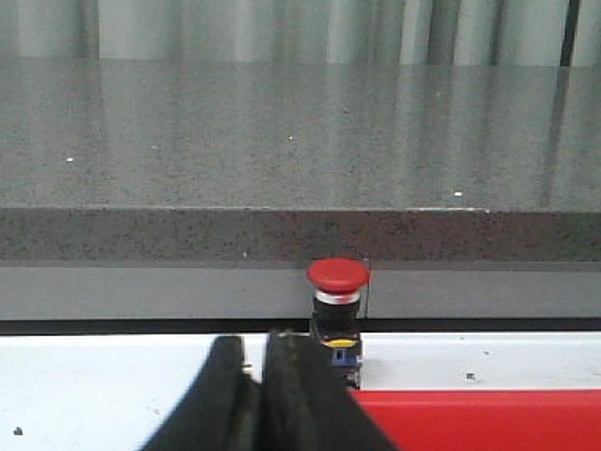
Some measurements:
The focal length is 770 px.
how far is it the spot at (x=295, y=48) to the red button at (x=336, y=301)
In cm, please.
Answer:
61.2 centimeters
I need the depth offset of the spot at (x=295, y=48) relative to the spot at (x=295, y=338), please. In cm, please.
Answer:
89.1 centimeters
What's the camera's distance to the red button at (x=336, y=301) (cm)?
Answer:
46.9 centimeters
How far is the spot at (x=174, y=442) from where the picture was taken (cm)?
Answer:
8.7 centimeters
